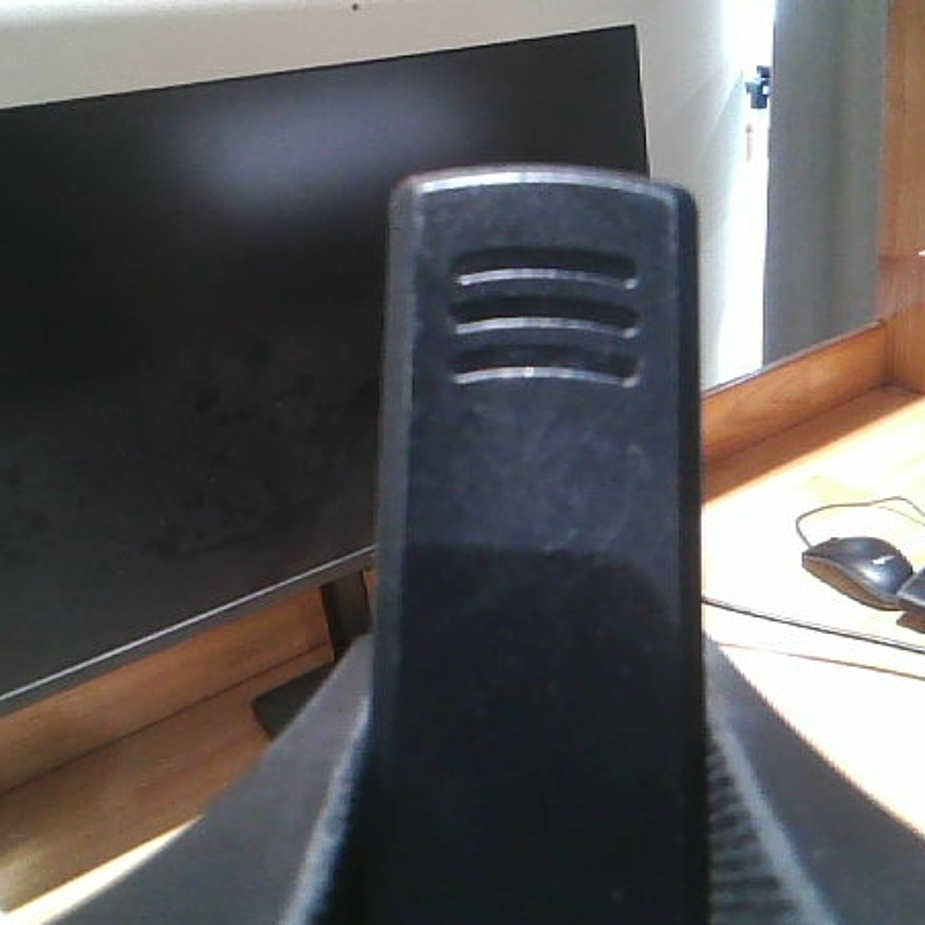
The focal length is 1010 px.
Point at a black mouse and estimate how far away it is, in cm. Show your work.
Position in the image: (858, 562)
Opposite edges: (845, 593), (872, 538)
Size in pixels = √((872 − 845)² + (593 − 538)²) = 61 px
Real size ≈ 5.5 cm
Depth = focal length × real size / size in pixels = 1010 × 5.5 / 61 = 91.1 cm
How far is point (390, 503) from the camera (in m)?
0.093
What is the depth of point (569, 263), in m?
0.096
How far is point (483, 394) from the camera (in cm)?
9.3
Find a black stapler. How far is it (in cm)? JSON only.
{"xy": [536, 534], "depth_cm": 8.9}
